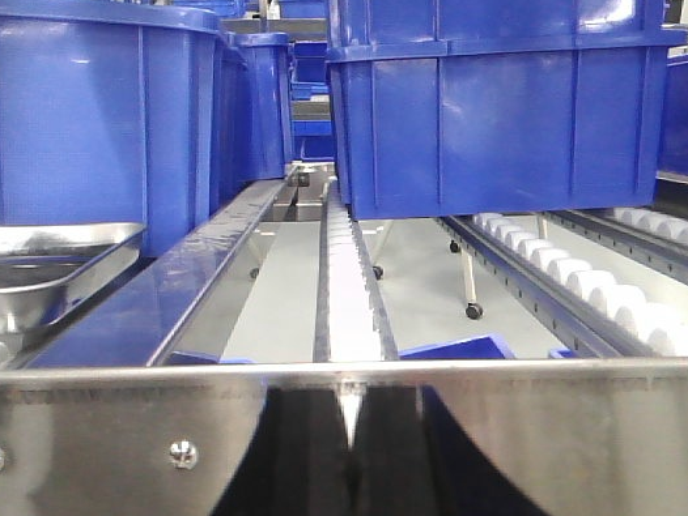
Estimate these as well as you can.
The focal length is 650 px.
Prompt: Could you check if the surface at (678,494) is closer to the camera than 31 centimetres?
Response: Yep.

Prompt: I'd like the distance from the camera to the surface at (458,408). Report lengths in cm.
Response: 20.1 centimetres.

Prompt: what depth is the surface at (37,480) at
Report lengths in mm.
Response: 193 millimetres.

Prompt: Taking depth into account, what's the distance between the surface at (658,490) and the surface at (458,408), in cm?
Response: 6.5 centimetres.

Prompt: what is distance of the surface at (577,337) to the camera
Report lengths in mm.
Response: 411 millimetres.

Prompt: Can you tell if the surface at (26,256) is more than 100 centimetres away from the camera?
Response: Nope.

